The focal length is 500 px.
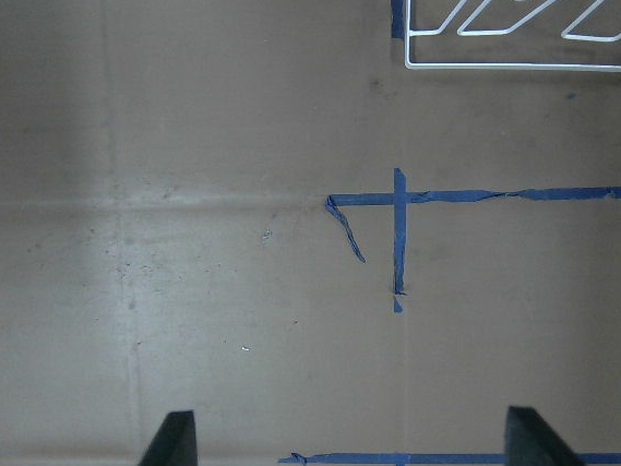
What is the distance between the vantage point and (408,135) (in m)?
0.435

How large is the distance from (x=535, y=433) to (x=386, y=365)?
0.338 metres

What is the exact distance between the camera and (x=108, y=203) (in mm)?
457

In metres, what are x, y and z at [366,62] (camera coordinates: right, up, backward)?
(0.047, 0.145, -0.431)

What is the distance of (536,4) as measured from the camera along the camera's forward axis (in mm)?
416

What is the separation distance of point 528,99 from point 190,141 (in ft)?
0.961

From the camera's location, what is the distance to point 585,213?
43.4 centimetres

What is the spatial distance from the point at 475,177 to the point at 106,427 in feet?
1.352

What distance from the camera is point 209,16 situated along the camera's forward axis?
1.425ft

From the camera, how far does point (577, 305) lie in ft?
1.453

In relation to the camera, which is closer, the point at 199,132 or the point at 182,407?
the point at 199,132

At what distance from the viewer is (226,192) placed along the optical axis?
45.0 cm

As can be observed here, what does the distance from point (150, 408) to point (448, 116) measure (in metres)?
0.380

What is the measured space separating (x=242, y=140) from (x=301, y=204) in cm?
7.6

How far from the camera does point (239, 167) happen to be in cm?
44.7

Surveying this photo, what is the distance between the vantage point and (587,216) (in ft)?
1.425

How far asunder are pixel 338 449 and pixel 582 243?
286mm

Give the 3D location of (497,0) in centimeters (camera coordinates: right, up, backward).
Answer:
(15.5, 19.3, -41.7)

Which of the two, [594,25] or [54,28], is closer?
[594,25]

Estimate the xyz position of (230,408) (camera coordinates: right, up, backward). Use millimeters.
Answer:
(-74, -164, -471)

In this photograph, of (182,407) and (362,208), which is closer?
(362,208)
